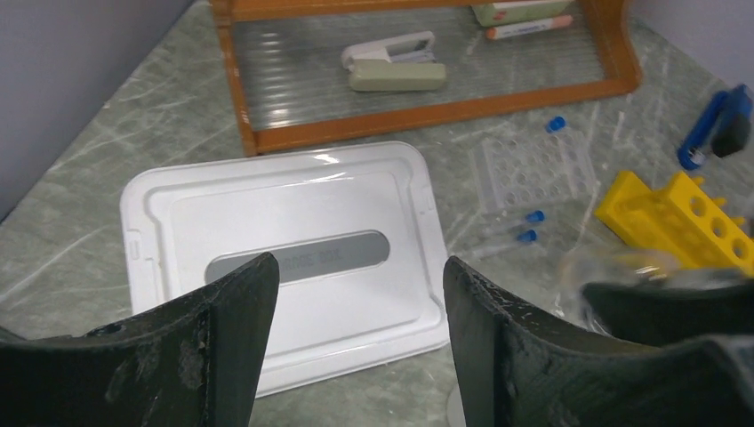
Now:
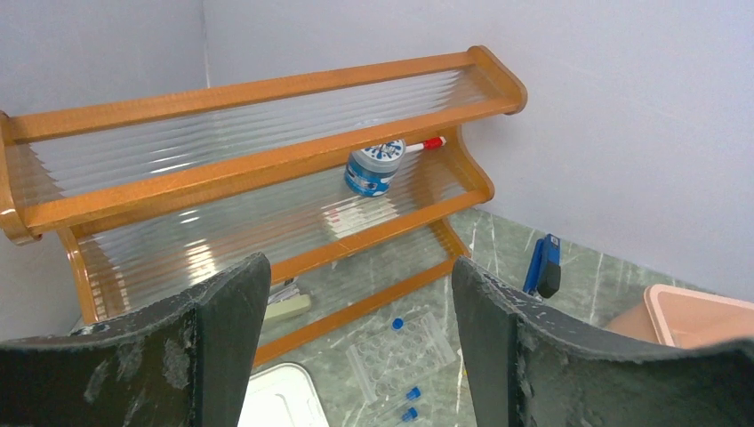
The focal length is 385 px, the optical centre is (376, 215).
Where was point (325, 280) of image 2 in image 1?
[457, 62]
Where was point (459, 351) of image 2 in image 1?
[592, 189]
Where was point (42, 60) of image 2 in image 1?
out of view
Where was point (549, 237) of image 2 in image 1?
[743, 88]
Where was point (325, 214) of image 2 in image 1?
out of view
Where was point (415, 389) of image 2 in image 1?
[539, 212]
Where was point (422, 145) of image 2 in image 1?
out of view
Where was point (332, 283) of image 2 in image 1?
[465, 68]
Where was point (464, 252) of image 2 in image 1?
[635, 75]
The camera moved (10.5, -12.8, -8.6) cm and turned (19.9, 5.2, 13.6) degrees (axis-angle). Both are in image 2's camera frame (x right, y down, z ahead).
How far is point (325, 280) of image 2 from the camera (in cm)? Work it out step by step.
Same point in image 1: (457, 62)
Lens distortion: small
Without the rotation = (457, 62) rotated by (-19.9, -5.2, -13.6) degrees = (397, 194)
Shift in y = 194 - 280 = -86 px
Pixels from centre = 194 - 215 = -21 px
Depth = (focal length * move down - pixels from centre * move ahead) / shift = (385 * (-12.8) - (-21) * (-8.6)) / (-86) = (-4928 - 180.6) / (-86) = -5108.6 / (-86) = 59.4 cm
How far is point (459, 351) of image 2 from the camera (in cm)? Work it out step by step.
Same point in image 1: (592, 189)
Lens distortion: small
Without the rotation = (592, 189) rotated by (-19.9, -5.2, -13.6) degrees = (555, 277)
Shift in x = 555 - 459 = 96 px
Pixels from centre = 555 - 376 = 179 px
Depth = (focal length * move right - pixels from centre * move ahead) / shift = (385 * 10.5 - 179 * (-8.6)) / 96 = (4042.5 - (-1539.4)) / 96 = 5581.9 / 96 = 58.1 cm
